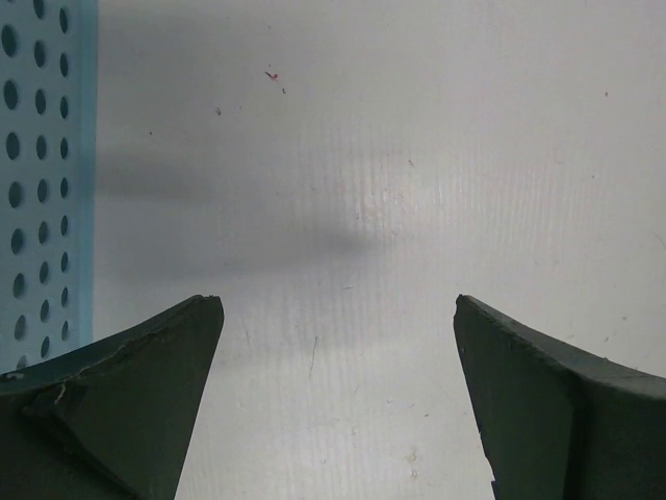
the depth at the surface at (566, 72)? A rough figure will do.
20 cm
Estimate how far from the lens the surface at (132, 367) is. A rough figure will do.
9 cm
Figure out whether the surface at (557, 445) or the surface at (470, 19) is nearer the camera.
the surface at (557, 445)
